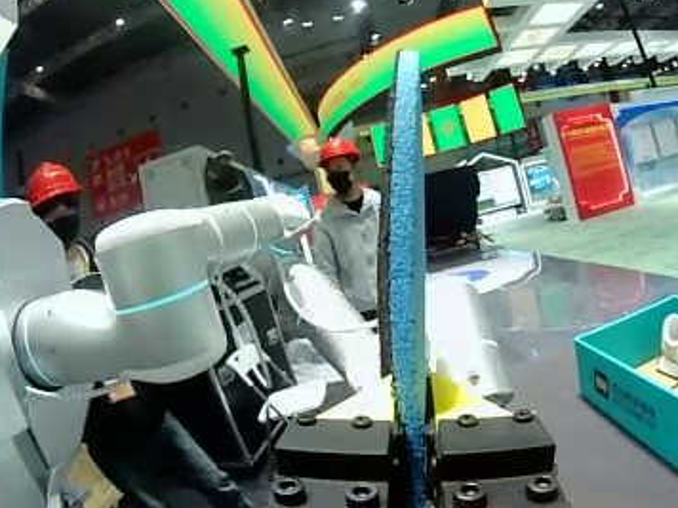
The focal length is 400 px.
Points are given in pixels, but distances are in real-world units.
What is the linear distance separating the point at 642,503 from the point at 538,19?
355.84 inches

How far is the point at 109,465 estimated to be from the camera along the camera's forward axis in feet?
3.633

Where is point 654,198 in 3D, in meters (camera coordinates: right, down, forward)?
(6.064, -1.025, 6.049)

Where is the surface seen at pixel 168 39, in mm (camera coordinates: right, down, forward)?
(-3429, -3933, 6420)

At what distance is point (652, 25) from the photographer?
617.4cm

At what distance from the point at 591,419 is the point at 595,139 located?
7652 mm

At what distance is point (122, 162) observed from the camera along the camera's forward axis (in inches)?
279.17

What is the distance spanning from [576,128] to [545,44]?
91.34 inches

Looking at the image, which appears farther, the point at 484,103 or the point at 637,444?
the point at 484,103

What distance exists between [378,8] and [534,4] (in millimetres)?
3201

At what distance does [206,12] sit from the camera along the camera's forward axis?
5.598m

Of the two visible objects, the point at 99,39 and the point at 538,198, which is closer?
the point at 99,39

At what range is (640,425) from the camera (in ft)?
1.596

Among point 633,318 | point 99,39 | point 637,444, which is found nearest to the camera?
point 637,444

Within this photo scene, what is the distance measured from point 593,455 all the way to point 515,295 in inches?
158.46

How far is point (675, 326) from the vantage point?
0.609 metres

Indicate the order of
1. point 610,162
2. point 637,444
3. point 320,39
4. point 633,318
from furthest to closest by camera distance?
1. point 320,39
2. point 610,162
3. point 633,318
4. point 637,444

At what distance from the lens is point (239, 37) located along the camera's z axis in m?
6.442

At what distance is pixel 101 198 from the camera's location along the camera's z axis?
23.145 ft

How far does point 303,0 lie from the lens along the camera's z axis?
6410mm

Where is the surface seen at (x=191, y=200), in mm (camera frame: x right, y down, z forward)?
(-1918, -652, 4934)

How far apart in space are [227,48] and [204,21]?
2.818 ft

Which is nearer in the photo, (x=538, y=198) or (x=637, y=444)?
(x=637, y=444)
